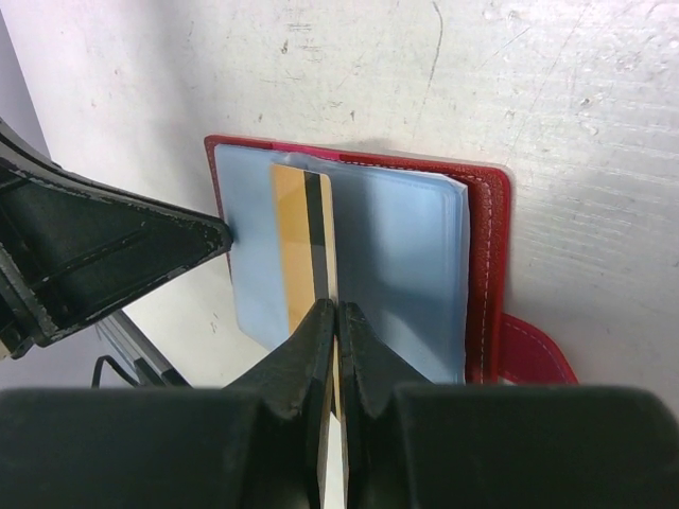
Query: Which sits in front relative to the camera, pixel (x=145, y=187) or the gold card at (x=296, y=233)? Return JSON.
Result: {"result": "gold card at (x=296, y=233)"}
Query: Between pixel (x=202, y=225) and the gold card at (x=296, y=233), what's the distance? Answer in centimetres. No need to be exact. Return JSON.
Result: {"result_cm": 6}
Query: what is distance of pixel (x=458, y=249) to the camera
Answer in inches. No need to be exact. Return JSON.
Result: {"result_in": 5}
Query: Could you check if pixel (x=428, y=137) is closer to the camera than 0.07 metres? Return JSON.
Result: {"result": false}
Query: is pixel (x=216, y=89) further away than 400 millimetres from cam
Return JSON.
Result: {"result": false}
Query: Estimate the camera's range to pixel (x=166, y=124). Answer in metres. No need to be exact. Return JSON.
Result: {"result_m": 0.26}
